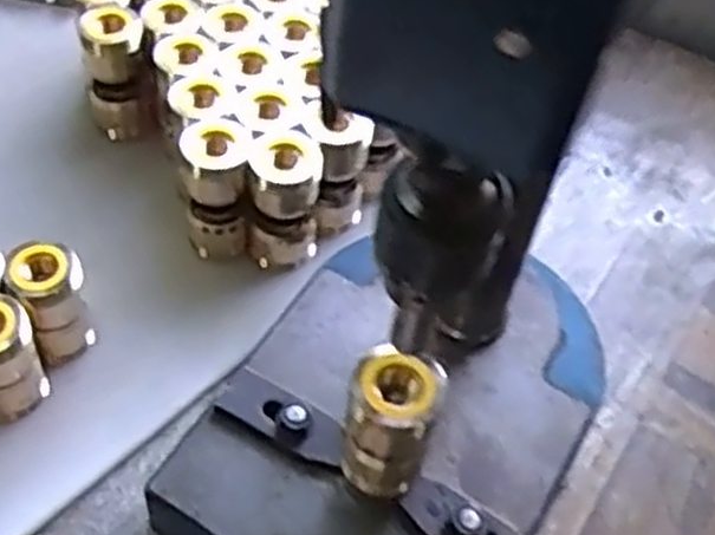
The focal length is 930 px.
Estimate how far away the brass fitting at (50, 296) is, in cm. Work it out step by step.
Edge pixels: (26, 243), (81, 355)
Real span ~ 7.2 cm
Span in pixels = sqrt((81 - 26)**2 + (355 - 243)**2) = 125 px
Distance = focal length * real span / span in pixels = 930 * 7.2 / 125 = 53.6 cm
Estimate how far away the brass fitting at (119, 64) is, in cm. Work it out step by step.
Edge pixels: (107, 4), (127, 139)
Real span ~ 9.6 cm
Span in pixels = sqrt((127 - 107)**2 + (139 - 4)**2) = 136 px
Distance = focal length * real span / span in pixels = 930 * 9.6 / 136 = 65.6 cm
